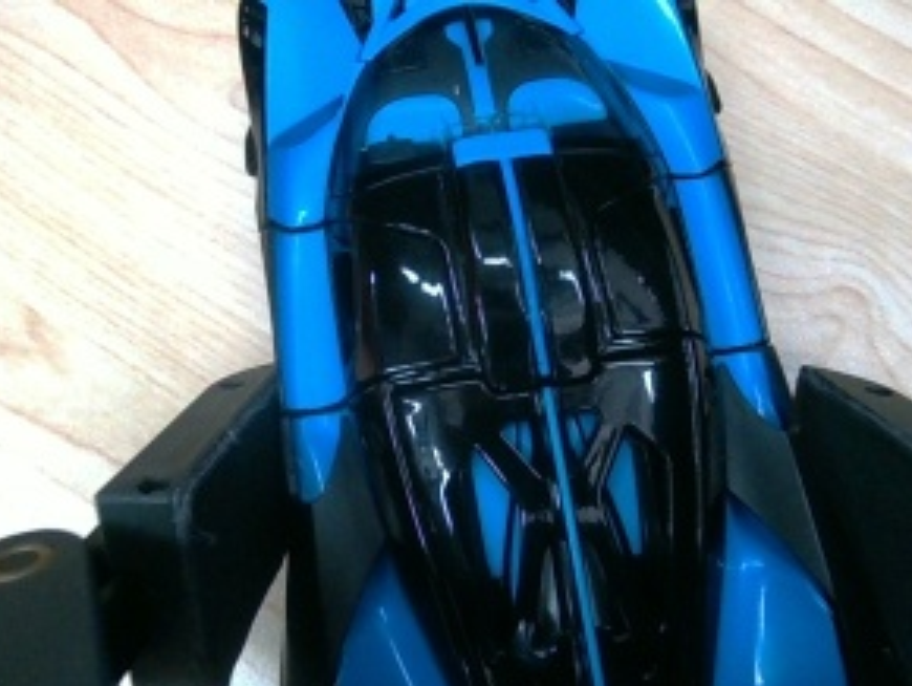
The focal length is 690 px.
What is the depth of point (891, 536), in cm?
7.1
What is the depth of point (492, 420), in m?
0.068
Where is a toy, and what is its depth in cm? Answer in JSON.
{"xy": [614, 350], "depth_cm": 7.0}
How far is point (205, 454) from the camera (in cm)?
6.6
